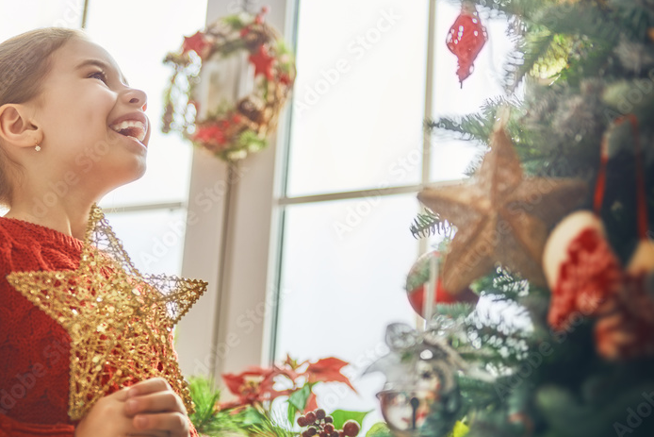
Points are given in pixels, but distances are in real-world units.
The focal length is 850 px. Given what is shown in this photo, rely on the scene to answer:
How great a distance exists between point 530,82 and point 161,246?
1.00 meters

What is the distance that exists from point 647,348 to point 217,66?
118 cm

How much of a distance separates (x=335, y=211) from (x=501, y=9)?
2.51 ft

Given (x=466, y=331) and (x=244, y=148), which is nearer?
(x=466, y=331)

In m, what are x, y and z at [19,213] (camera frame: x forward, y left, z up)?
(1.13, 0.42, 0.01)

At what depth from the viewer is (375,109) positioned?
1637 millimetres

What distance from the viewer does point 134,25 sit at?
6.05 ft

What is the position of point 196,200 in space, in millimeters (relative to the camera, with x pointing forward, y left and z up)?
(1644, 254, 35)

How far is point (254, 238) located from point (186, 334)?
22 centimetres

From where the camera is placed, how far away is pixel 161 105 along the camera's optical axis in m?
1.68

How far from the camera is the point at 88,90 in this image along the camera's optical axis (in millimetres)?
1168

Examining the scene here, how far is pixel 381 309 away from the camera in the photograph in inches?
60.1

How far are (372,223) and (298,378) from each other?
1.05ft

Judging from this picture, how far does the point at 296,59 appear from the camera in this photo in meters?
1.70

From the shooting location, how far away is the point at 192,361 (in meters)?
1.55

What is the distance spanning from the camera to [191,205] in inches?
64.7

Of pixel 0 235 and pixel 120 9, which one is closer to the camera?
pixel 0 235

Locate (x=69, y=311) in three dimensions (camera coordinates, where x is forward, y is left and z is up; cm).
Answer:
(97, 30, -11)

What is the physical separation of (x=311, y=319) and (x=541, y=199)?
0.93 meters

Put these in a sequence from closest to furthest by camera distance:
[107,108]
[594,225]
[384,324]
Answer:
[594,225] → [107,108] → [384,324]

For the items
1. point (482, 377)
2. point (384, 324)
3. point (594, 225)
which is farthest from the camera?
point (384, 324)

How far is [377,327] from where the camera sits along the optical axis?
1.52 meters
